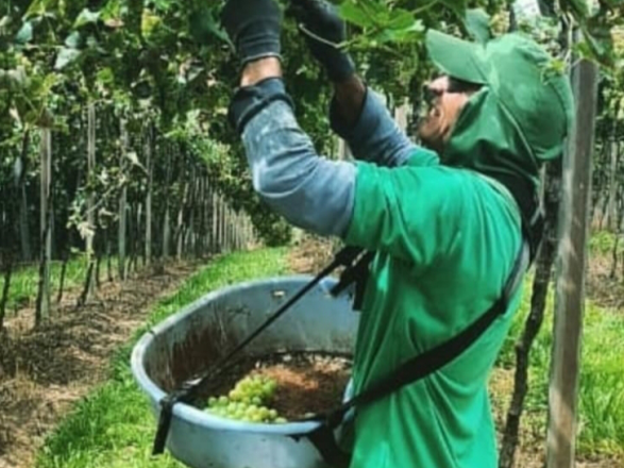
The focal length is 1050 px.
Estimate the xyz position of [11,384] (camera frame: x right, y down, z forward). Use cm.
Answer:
(-168, 84, 590)

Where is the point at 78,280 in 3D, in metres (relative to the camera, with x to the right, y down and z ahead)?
(-2.68, 0.53, 12.13)

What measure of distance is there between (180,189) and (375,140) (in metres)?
13.4

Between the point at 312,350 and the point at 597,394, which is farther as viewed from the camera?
the point at 597,394

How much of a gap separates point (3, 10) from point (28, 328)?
22.1 ft

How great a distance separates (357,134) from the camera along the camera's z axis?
2.15 meters

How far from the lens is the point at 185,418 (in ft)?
5.59

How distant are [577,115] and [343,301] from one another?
867 mm

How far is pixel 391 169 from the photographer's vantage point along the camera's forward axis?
161 centimetres

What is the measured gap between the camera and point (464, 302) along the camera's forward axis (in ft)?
5.68

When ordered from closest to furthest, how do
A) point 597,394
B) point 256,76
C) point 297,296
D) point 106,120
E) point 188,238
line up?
point 256,76 → point 297,296 → point 597,394 → point 106,120 → point 188,238

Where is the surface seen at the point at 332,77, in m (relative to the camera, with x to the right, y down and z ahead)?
(0.04, -0.29, 1.94)

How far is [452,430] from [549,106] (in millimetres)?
587

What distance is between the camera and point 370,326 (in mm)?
1841

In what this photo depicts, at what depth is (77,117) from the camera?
11.3 m

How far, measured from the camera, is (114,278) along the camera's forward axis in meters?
12.9

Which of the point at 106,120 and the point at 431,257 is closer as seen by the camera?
the point at 431,257

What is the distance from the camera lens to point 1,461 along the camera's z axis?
4.74 m

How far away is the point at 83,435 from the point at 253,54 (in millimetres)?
3778

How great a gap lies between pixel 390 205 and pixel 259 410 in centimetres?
47

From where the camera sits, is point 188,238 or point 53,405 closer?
point 53,405

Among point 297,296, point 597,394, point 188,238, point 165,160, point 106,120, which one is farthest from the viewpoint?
point 188,238

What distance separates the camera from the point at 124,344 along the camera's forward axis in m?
7.69
